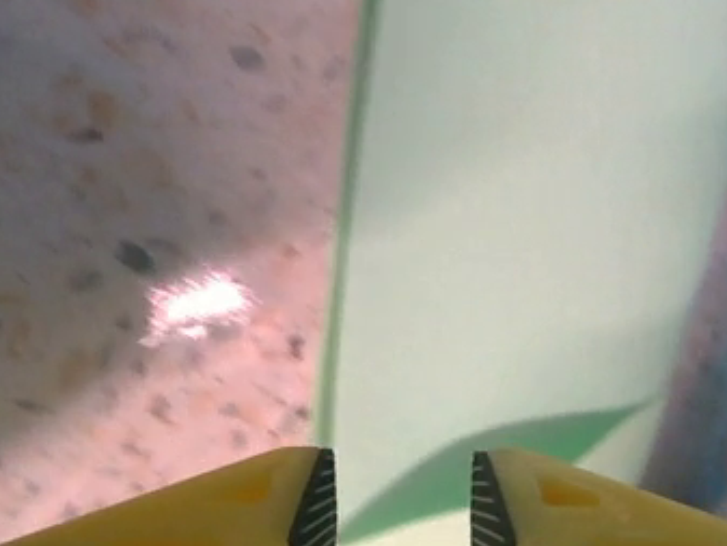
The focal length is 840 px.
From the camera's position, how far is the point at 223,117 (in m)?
0.10

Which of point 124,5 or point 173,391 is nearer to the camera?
point 124,5

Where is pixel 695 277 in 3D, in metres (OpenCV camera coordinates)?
(0.073, 0.001, 0.183)

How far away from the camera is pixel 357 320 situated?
0.409ft

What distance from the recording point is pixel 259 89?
0.10 m

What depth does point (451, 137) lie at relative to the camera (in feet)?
0.40

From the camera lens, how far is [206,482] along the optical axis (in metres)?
0.08

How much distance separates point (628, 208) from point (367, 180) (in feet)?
0.21

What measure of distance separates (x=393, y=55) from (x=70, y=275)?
4.9 cm

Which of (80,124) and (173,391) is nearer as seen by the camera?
(80,124)

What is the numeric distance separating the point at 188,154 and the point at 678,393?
14.5cm

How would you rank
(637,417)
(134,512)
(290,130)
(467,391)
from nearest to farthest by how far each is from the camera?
(134,512) < (290,130) < (467,391) < (637,417)

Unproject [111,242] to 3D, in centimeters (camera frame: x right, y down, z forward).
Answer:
(-2.8, -0.4, 9.6)

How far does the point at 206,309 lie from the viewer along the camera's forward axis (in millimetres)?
108

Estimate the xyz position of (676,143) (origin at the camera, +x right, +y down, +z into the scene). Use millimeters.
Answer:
(60, -25, 158)

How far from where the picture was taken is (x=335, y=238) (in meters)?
0.12

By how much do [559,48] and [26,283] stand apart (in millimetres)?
84

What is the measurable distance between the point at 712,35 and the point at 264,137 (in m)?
0.10

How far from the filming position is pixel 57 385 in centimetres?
10.0

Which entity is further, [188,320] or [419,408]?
[419,408]

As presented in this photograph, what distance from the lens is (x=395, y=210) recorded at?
0.12 meters

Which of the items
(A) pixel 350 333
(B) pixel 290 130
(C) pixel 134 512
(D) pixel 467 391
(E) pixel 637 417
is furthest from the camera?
(E) pixel 637 417

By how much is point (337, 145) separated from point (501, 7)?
32 millimetres
